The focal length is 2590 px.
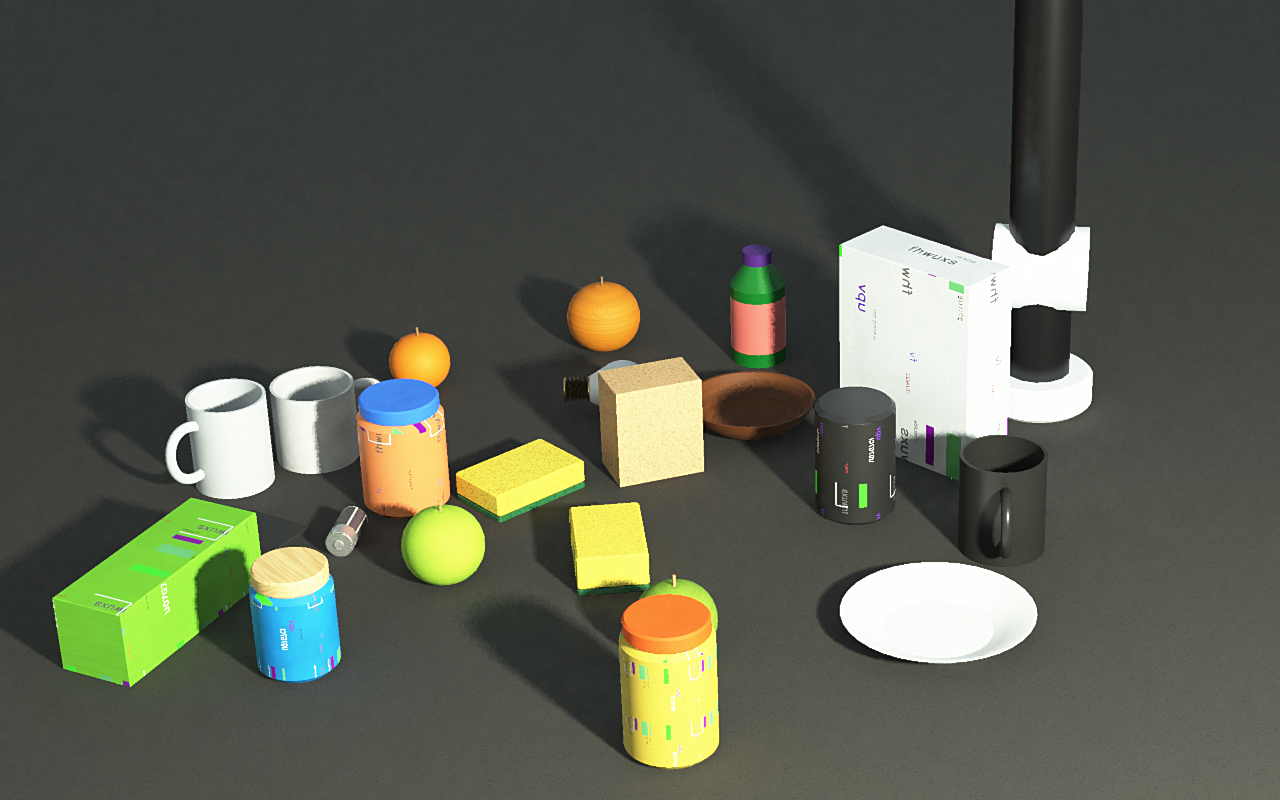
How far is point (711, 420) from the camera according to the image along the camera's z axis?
8.458 ft

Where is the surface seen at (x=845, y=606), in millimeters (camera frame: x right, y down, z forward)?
(176, 176, 2216)

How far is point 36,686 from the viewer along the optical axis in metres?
2.19

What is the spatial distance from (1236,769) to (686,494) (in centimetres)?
63.9

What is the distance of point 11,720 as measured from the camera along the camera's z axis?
2.14 meters

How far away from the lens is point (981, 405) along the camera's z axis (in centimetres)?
243.1

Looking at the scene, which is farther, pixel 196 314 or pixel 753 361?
pixel 196 314

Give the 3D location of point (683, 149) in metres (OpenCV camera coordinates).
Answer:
(0.055, -0.317, 3.284)

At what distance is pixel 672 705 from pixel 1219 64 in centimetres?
180.6

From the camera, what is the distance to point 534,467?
96.55 inches

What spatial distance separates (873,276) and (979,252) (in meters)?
0.53

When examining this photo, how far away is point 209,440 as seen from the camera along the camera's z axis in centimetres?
245.6

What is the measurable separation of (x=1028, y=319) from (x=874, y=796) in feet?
2.26

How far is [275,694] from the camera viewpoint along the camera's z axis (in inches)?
85.20

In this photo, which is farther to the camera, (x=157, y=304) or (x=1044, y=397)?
(x=157, y=304)

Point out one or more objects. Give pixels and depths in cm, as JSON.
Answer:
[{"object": "sponge", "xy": [609, 549], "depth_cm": 228.7}]

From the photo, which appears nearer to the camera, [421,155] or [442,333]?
[442,333]

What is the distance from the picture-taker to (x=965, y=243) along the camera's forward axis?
297.5 centimetres
